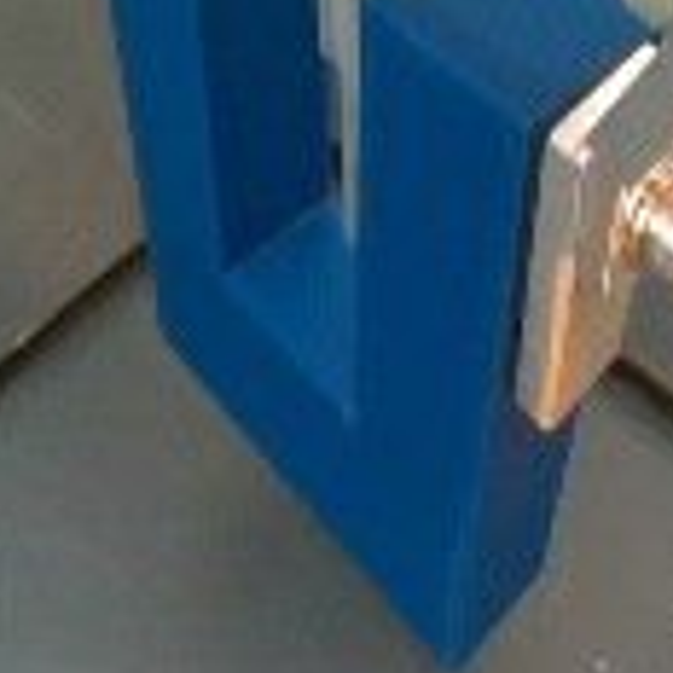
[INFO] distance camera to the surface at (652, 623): 8.5 inches.
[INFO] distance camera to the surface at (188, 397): 10.4 inches.
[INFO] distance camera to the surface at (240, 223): 7.8 inches.
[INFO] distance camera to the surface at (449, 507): 6.3 inches.
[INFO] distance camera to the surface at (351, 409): 7.1 inches.
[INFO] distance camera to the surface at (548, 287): 5.0 inches.
